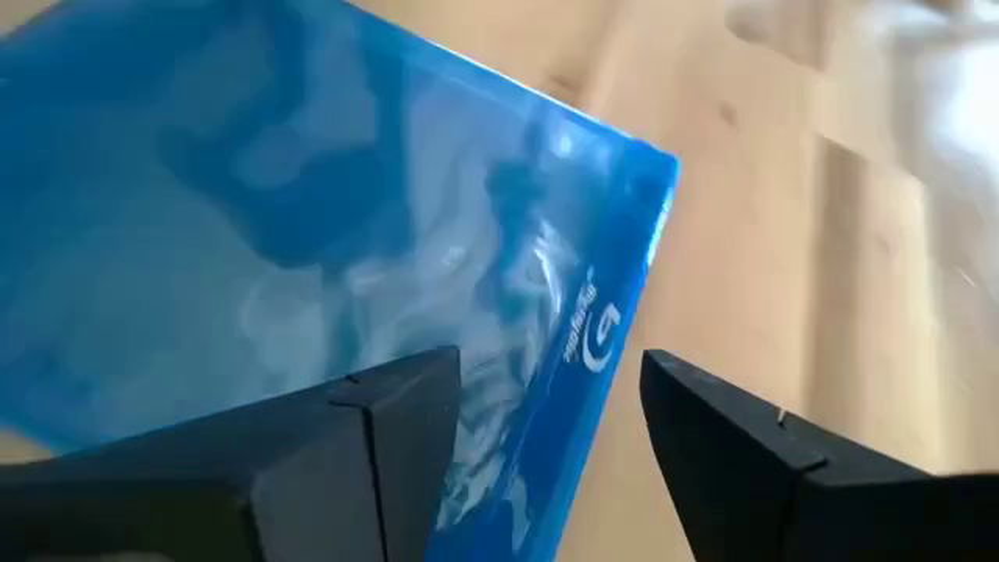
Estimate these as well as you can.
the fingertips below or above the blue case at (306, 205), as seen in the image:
below
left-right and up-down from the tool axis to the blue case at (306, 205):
6.0 cm left, then 3.0 cm up
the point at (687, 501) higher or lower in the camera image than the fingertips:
lower
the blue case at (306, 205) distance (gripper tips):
7.2 cm
